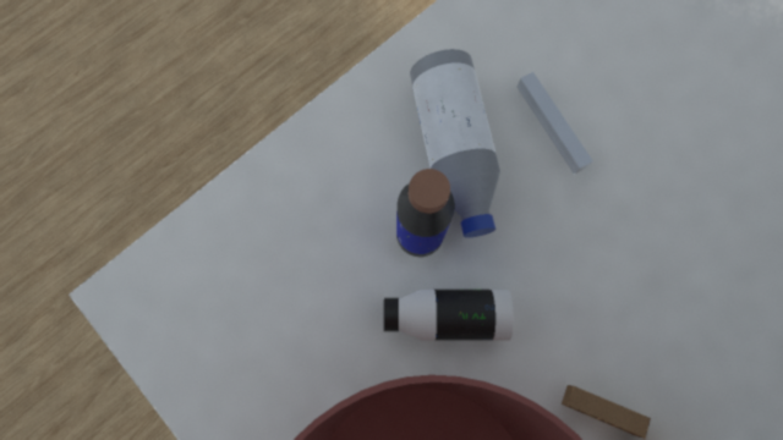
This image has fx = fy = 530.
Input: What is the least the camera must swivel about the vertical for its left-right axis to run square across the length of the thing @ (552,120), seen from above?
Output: 28 deg
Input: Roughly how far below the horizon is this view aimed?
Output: 75 deg
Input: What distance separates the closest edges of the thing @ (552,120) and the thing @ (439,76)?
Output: 2.0 inches
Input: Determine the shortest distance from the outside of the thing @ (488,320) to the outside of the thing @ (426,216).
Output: 1.3 inches
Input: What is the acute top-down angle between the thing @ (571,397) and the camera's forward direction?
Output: 67 deg
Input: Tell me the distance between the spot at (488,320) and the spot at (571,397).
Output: 3.9 inches
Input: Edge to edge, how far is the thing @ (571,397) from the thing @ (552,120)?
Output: 8.0 inches
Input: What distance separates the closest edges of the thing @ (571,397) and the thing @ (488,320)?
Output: 2.6 inches
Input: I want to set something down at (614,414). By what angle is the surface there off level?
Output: 0 deg
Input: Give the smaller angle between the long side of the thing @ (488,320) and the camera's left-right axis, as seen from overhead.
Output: 0 deg
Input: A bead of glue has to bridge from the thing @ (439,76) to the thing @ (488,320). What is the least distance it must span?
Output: 1.9 inches
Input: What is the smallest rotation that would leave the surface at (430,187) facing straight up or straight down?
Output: 0 deg
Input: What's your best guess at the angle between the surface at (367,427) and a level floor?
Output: 0 deg
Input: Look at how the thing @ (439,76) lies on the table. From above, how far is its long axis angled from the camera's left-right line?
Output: 80 deg
